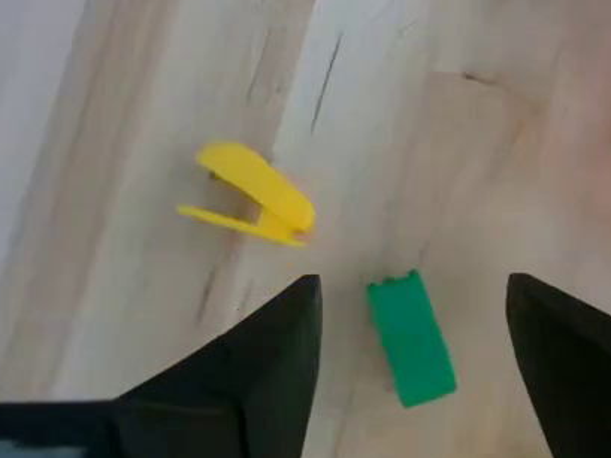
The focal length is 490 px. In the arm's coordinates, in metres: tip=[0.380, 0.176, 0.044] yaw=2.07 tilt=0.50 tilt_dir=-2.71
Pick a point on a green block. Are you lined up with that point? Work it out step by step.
Green block: at (410, 343)
Where the gripper would land: (412, 298)
Gap right in the image ≈ -0.001 m
Gap up in the image ≈ -0.012 m
Image right, in the arm's axes = (cos(yaw), sin(yaw)) = (cos(2.07), sin(2.07)) = (-0.479, 0.878)
Image up, in the arm's axes = (-sin(yaw), cos(yaw)) = (-0.878, -0.479)
Move = gap right * image right + gap up * image up = -0.001 * (-0.479, 0.878) + (-0.012) * (-0.878, -0.479) = (0.011, 0.005) m
Target = tip + move = (0.380, 0.176) + (0.011, 0.005) = (0.391, 0.181) m
Distance to move = sqrt(0.011^2 + 0.005^2) = 0.012 m
Lined up (within 0.02 m)? 0.012 < 0.02, so yes
